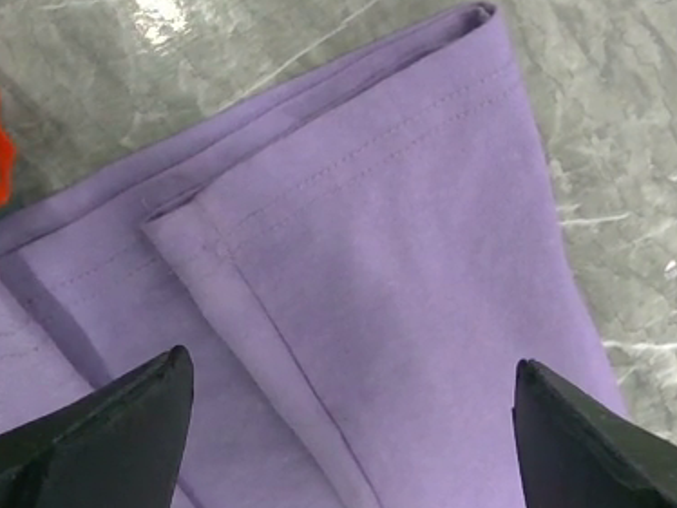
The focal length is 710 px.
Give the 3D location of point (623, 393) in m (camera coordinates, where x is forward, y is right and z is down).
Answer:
(0.265, 0.110, 0.054)

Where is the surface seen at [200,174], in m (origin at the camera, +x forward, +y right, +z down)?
(0.188, -0.036, -0.021)

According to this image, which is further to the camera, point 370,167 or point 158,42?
point 370,167

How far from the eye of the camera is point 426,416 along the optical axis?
235mm

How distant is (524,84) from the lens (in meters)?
0.213

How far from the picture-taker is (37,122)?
17.4 centimetres

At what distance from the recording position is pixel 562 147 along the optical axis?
0.225 meters

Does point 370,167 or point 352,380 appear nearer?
point 370,167

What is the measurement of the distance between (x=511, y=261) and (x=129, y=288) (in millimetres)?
115

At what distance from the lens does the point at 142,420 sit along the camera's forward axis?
120 millimetres

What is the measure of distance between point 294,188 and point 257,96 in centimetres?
2.6

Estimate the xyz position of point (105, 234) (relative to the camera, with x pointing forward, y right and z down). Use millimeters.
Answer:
(183, -59, -5)

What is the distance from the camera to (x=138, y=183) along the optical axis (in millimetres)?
184

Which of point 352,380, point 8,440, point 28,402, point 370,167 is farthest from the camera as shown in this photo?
point 352,380

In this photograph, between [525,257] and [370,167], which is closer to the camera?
[370,167]

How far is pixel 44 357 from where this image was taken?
0.172 meters

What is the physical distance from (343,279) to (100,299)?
0.220 feet

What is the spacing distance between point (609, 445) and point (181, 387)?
3.36 inches

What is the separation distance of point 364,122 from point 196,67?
0.046 meters

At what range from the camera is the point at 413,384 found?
0.755 ft

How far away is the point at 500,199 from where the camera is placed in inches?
8.30

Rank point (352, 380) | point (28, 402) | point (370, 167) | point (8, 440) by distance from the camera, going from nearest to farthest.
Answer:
point (8, 440) < point (28, 402) < point (370, 167) < point (352, 380)

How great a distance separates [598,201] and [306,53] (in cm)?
11.2
